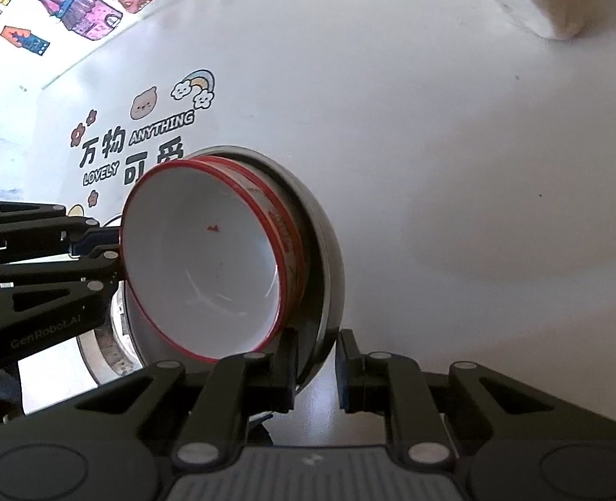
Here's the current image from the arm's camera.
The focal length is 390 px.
depth of the spot at (78, 15): 0.359 metres
depth of the spot at (242, 107): 0.301 metres
depth of the spot at (581, 255): 0.183 metres
depth of the spot at (607, 224): 0.177 metres
depth of the spot at (532, 487): 0.043 metres
depth of the spot at (528, 197): 0.201 metres
viewer distance to the spot at (314, 231): 0.136 metres
3D dist the spot at (607, 224) to the spot at (528, 197): 0.052 metres
